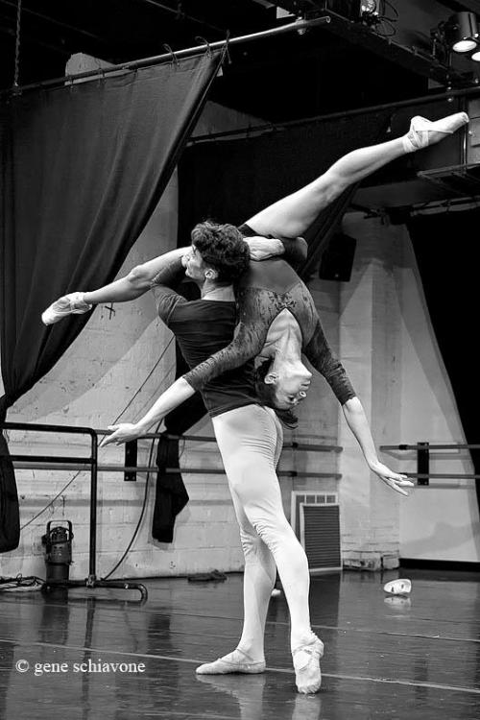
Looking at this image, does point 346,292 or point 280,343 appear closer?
point 280,343

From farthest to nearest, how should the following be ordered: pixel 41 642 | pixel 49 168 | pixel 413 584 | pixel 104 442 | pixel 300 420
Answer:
1. pixel 300 420
2. pixel 413 584
3. pixel 49 168
4. pixel 41 642
5. pixel 104 442

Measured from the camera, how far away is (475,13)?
6.63m

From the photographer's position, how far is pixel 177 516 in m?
8.30

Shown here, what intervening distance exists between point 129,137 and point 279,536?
3.08m

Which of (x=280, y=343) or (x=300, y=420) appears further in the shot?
(x=300, y=420)

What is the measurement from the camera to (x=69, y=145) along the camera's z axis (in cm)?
602

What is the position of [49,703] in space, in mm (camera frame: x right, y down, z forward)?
(-549, 989, 3088)

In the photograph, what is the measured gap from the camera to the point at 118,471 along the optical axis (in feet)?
25.7

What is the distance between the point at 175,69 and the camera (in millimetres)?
5633

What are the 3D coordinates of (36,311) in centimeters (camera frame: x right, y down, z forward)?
(-115, -27, 605)

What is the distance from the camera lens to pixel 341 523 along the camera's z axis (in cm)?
986

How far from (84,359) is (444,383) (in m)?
3.81

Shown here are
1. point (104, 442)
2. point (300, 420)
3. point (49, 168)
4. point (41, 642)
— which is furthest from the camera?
point (300, 420)

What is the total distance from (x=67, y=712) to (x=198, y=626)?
2.14m

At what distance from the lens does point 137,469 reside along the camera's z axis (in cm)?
774

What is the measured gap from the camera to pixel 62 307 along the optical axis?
3836mm

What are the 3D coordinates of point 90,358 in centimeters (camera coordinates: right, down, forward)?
(-107, -1, 766)

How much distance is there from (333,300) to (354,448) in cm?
141

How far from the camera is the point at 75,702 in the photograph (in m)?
3.10

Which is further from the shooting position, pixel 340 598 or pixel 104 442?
pixel 340 598

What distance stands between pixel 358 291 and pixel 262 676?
267 inches

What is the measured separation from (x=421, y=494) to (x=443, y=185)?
3.52 m
